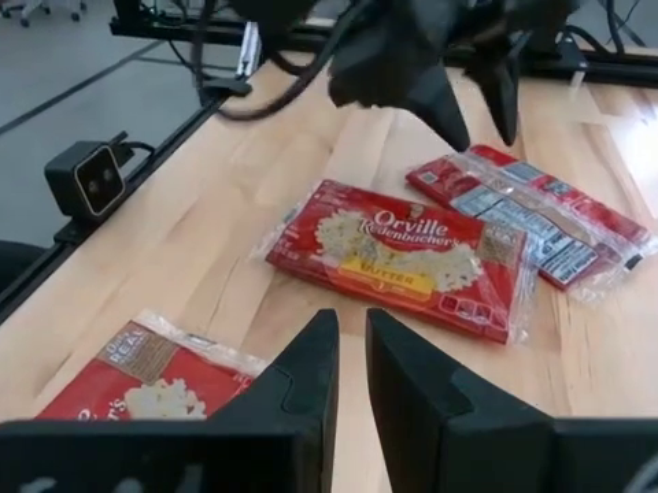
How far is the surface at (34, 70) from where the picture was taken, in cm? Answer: Approx. 262.9 centimetres.
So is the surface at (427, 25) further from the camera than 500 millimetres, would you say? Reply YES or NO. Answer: NO.
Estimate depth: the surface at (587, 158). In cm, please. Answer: Approx. 44.4 centimetres.
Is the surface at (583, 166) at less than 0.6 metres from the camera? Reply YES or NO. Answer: YES.
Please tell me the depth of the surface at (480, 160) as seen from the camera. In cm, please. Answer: Approx. 42.4 centimetres.
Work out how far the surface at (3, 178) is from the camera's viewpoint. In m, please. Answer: Approx. 1.779 metres.
